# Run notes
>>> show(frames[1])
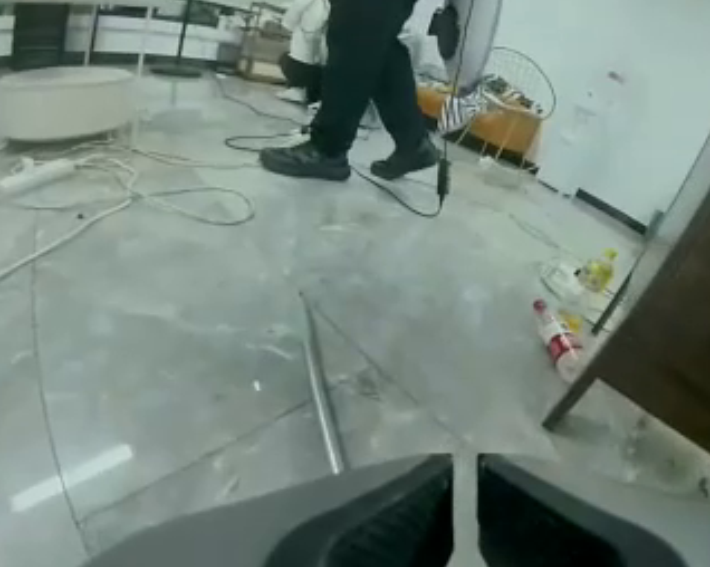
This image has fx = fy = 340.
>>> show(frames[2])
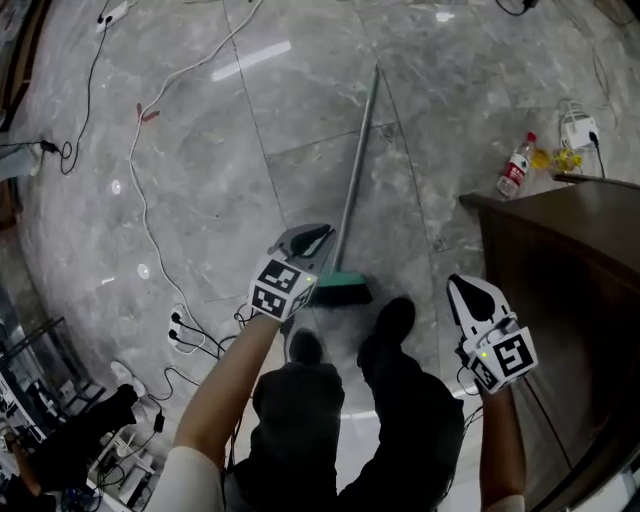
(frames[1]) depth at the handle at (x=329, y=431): 39.8 cm.
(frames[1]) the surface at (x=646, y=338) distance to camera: 30.1 cm.
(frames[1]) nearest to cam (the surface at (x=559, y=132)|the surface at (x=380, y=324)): The surface at (x=380, y=324).
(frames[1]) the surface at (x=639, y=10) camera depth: 175.4 cm.
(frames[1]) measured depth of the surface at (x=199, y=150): 111.0 cm.
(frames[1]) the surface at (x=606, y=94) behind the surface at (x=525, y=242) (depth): 86.2 cm.
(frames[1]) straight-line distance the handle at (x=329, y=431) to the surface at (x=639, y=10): 380.5 cm.
